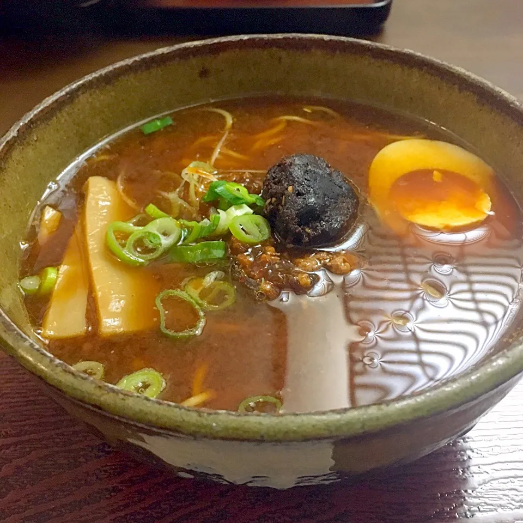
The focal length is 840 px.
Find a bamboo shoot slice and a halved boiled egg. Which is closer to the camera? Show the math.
Bamboo shoot slice: pixel (112, 273), depth ≈ 30.4 cm
Halved boiled egg: pixel (429, 186), depth ≈ 33.7 cm
Comparison: 30.4 < 33.7
Closer to the camera: bamboo shoot slice
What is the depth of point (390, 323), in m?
0.291
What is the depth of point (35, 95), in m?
0.435
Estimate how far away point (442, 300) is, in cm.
29.7
